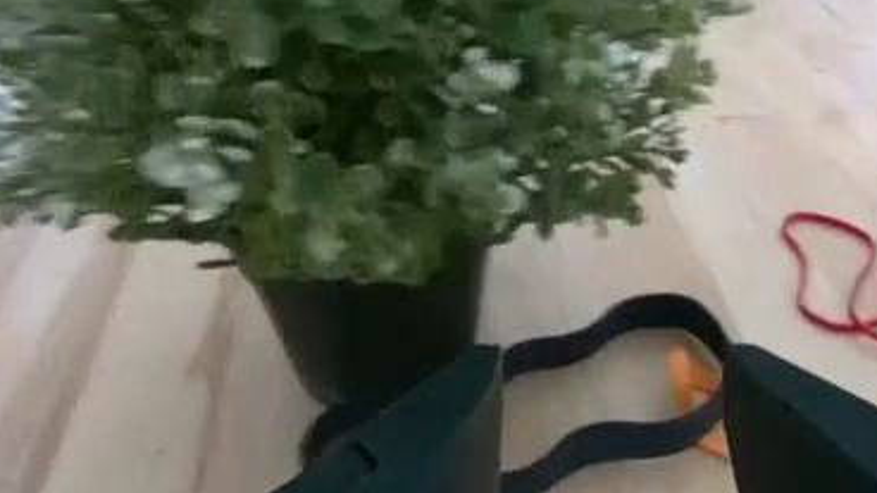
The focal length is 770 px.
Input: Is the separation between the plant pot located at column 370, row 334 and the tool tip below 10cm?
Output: no
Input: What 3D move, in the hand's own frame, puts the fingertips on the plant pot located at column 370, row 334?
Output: left 6.0cm; down 5.1cm; forward 11.0cm
